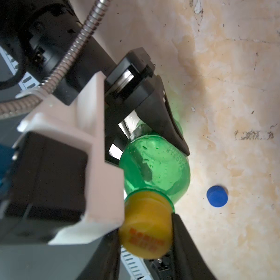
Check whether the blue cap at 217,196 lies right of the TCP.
Yep.

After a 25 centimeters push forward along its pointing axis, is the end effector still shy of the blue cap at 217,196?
Nope.

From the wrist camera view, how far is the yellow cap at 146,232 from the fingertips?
1.7 centimeters in a straight line.

